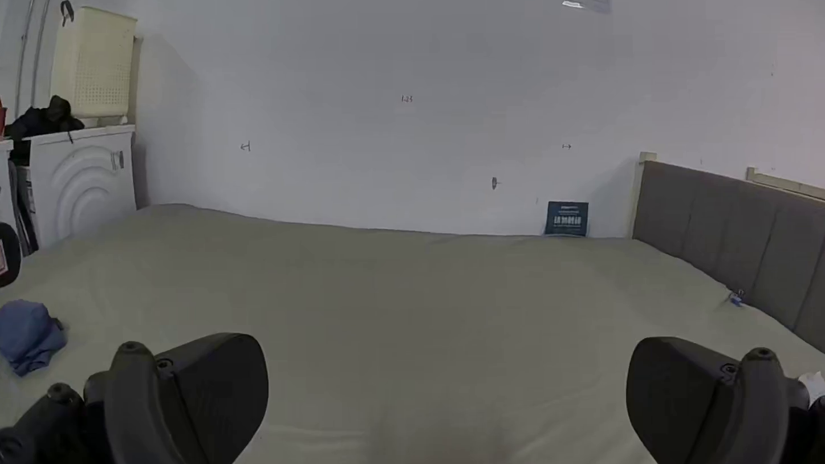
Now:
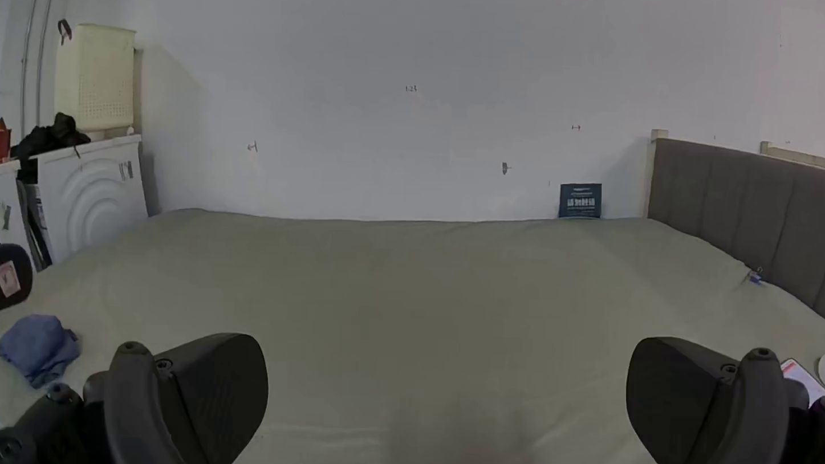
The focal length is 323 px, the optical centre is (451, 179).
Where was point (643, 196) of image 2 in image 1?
[629, 217]
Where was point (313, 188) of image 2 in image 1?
[303, 192]
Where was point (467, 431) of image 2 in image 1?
[453, 438]
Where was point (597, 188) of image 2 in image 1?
[584, 207]
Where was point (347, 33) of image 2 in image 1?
[347, 39]
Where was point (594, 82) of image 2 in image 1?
[587, 103]
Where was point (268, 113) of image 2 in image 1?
[262, 113]
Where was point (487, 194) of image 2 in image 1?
[476, 207]
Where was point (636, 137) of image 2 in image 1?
[625, 158]
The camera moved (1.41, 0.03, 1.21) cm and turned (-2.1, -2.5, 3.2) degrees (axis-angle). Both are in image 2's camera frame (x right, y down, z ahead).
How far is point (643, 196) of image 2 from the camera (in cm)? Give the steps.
Match in image 1: (629, 217)
Lens distortion: too large to triangulate
Depth by eye: about 119.3 cm
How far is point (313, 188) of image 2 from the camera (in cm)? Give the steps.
Match in image 1: (303, 192)
Lens distortion: too large to triangulate
Depth by eye: about 115.8 cm
